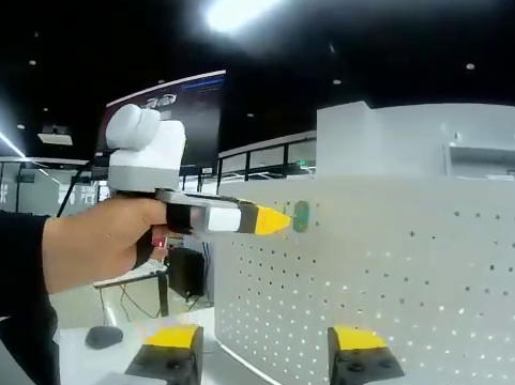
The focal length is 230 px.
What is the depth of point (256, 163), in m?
4.75
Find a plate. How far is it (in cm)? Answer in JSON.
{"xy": [441, 280], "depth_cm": 17.9}
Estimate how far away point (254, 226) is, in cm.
22.5
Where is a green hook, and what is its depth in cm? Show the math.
Location: (301, 215)
Edges: (299, 232), (302, 200)
Span in pixels = sqrt((302 - 299)**2 + (232 - 200)**2) = 32 px
Real span ~ 4.6 cm
Distance = focal length * real span / span in pixels = 230 * 4.6 / 32 = 33.1 cm
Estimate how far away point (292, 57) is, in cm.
199.9
